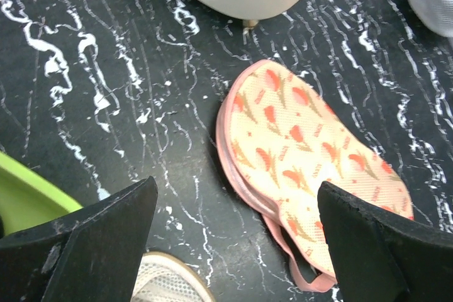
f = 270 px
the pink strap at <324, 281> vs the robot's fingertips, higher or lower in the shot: lower
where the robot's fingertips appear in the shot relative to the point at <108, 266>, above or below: above
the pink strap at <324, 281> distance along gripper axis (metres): 0.014
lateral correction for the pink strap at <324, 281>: right
